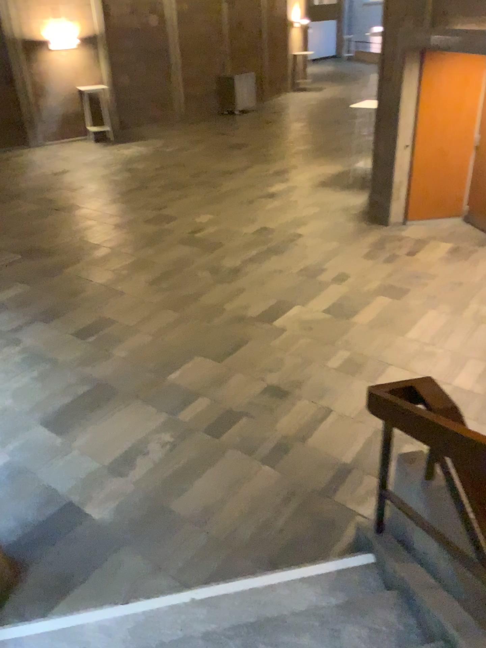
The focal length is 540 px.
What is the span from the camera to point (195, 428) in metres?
3.73

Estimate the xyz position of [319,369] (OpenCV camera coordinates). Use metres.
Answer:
(0.61, 0.42, 4.25)

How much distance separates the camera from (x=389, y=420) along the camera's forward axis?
84.3 inches

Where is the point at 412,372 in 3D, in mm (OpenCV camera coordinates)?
(1324, 428, 4164)

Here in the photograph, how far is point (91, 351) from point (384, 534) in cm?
294

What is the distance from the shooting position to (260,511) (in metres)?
3.07

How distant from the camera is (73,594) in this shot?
8.66 feet

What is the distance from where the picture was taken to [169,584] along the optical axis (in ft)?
8.74

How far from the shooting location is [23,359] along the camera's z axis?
460 centimetres

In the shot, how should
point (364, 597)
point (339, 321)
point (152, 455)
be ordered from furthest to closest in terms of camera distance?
point (339, 321) > point (152, 455) > point (364, 597)

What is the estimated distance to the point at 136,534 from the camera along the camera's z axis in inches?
117

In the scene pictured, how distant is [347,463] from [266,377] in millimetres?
1062

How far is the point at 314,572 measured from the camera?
2547 mm

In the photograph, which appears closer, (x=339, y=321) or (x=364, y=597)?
(x=364, y=597)

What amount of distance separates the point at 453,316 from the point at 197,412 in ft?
8.20

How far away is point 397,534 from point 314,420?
1.21 meters

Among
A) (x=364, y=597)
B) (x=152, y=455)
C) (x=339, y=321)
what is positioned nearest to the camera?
(x=364, y=597)

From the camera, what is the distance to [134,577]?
8.92 feet

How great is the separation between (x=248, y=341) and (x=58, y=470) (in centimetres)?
190

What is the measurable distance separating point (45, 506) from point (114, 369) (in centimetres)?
142

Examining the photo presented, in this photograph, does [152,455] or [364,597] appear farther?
[152,455]

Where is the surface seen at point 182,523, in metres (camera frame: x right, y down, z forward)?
(-0.33, 1.16, 3.01)
